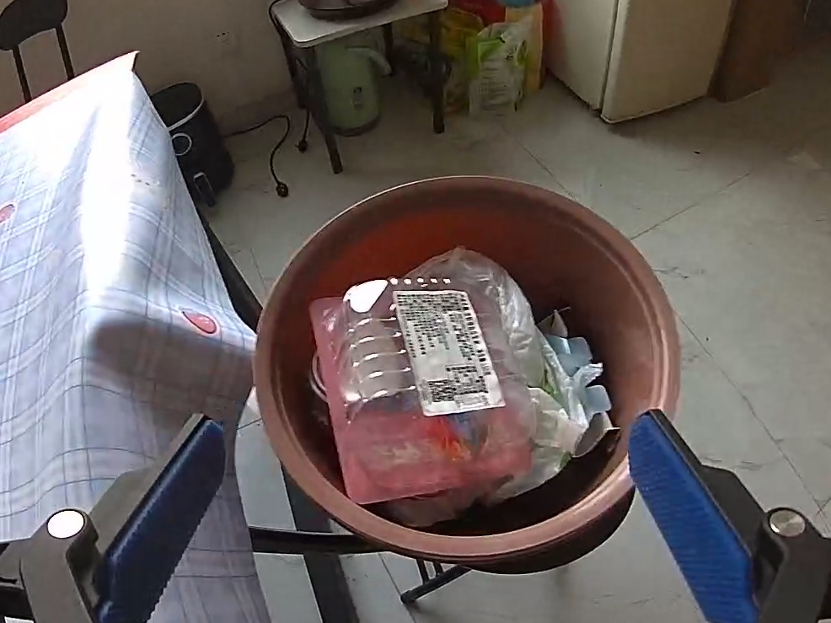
In camera coordinates, the white printed label at (446,346) has a depth of 30.7 centimeters.
Seen from the camera, the black stool lies at a depth of 84.6 centimeters.
The physical width of the white printed label at (446,346) comes out to 4.8 centimeters.
